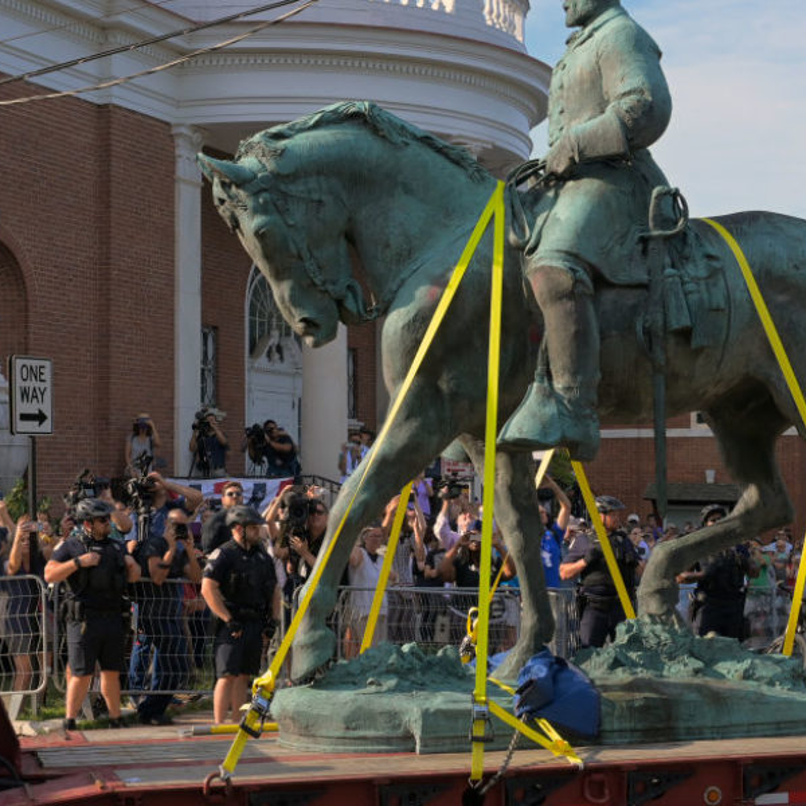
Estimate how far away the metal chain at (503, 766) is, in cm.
576.2
